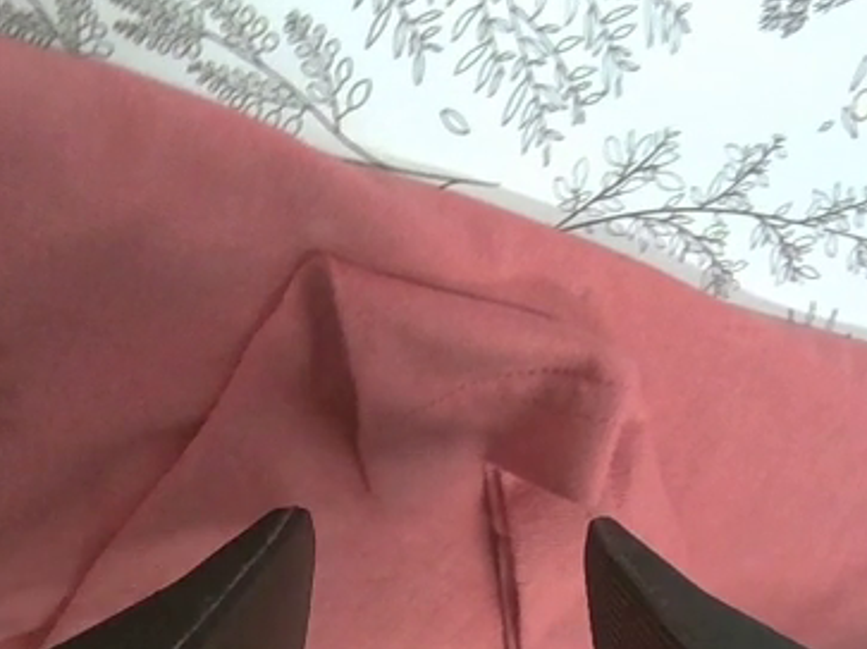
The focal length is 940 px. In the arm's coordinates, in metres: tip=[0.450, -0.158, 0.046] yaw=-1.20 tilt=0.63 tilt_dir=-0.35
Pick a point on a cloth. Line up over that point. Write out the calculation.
Cloth: at (51, 320)
Where the gripper would land: (397, 489)
Gap right in the image ≈ -0.051 m
Gap up in the image ≈ 0.038 m
Image right, in the arm's axes = (cos(yaw), sin(yaw)) = (cos(-1.20), sin(-1.20)) = (0.362, -0.932)
Image up, in the arm's axes = (-sin(yaw), cos(yaw)) = (0.932, 0.362)
Move = gap right * image right + gap up * image up = -0.051 * (0.362, -0.932) + 0.038 * (0.932, 0.362) = (0.017, 0.061) m
Goal = tip + move = (0.450, -0.158) + (0.017, 0.061) = (0.467, -0.097) m
Distance to move = sqrt(0.017^2 + 0.061^2) = 0.063 m
Lined up before the move (within 0.02 m)? 0.063 >= 0.02, so no
